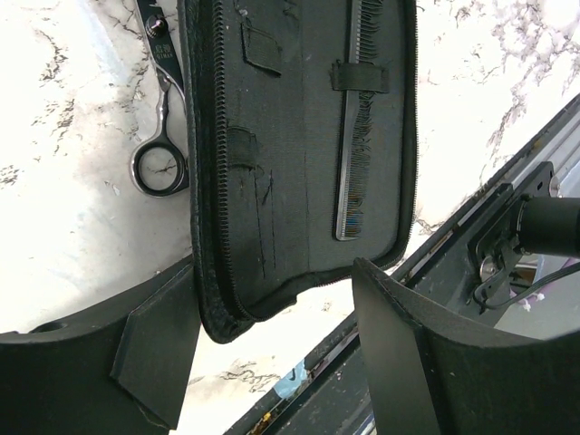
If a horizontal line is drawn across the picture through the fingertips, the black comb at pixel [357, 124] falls above it.
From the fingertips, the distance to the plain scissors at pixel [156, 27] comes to 12.0 cm.
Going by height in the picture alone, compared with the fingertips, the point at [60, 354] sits lower.
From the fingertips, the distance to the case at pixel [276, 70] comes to 10.4 cm.
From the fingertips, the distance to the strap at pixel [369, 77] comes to 14.5 cm.
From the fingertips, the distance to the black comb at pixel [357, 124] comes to 12.1 cm.
